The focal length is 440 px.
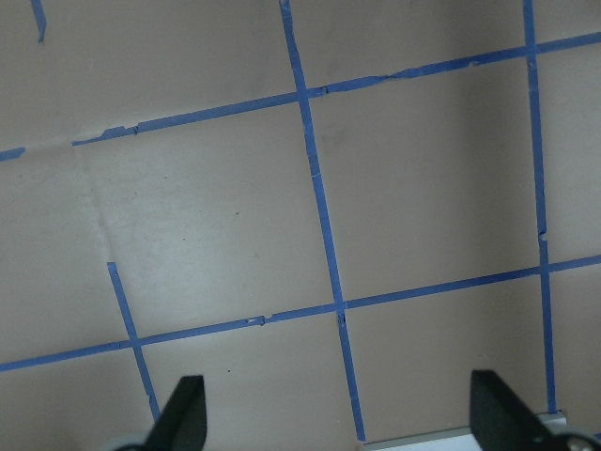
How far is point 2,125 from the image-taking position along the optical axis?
46.1cm

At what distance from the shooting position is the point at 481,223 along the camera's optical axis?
48.8cm

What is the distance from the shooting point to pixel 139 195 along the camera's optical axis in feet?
1.57

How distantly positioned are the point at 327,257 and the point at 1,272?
37.4 centimetres

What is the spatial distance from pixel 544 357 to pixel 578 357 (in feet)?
0.14

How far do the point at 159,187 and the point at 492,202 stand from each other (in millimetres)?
367

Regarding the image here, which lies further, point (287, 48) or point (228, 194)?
point (228, 194)

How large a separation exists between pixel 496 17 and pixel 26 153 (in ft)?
1.67

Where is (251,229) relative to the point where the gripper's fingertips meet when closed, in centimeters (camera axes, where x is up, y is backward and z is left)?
(5.3, -32.8, 6.9)

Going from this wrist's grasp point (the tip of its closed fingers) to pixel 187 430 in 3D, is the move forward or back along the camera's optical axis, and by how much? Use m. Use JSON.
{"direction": "back", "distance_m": 0.036}

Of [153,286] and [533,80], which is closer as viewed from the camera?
[533,80]

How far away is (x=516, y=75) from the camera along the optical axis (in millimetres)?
451

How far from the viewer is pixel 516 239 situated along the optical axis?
492mm

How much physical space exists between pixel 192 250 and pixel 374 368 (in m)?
0.26

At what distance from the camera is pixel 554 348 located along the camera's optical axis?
1.718ft

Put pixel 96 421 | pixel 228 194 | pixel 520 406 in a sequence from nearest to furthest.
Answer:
pixel 520 406, pixel 228 194, pixel 96 421

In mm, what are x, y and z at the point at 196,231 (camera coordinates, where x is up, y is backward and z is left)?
(-7, -489, 118)

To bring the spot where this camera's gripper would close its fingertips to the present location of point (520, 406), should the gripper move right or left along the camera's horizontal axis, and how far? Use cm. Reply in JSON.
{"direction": "right", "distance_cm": 4.8}

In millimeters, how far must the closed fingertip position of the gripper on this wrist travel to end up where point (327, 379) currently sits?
394

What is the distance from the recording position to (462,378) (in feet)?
1.75

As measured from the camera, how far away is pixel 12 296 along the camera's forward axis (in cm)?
50.5

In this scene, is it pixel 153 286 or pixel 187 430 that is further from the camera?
pixel 153 286

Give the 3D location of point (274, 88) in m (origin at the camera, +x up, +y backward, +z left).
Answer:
(0.142, -0.454, 0.029)

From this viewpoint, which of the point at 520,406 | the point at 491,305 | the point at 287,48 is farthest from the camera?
the point at 491,305

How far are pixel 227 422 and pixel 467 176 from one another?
1.349 ft

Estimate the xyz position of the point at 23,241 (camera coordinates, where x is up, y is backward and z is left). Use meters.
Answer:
(-0.018, -0.491, 0.314)

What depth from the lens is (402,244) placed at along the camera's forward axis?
49.3 cm
